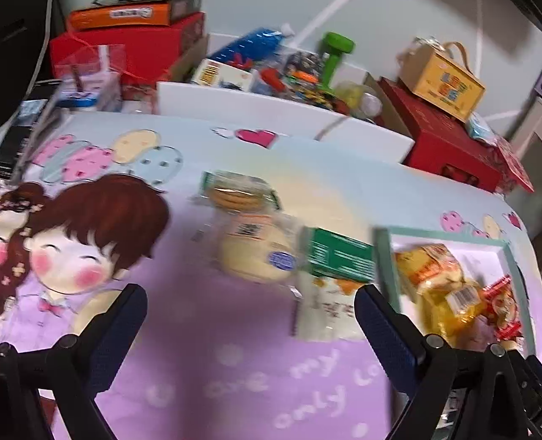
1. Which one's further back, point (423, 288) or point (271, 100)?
Point (271, 100)
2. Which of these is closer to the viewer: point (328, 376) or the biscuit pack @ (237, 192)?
Point (328, 376)
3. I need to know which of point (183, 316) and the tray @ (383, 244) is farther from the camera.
The tray @ (383, 244)
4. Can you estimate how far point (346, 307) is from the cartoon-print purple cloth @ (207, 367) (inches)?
4.8 inches
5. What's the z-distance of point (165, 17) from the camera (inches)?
12.6 inches
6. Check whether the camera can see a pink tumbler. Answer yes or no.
No
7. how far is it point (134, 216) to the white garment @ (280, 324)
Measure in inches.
Not in the image
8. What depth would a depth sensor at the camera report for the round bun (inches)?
7.2 inches
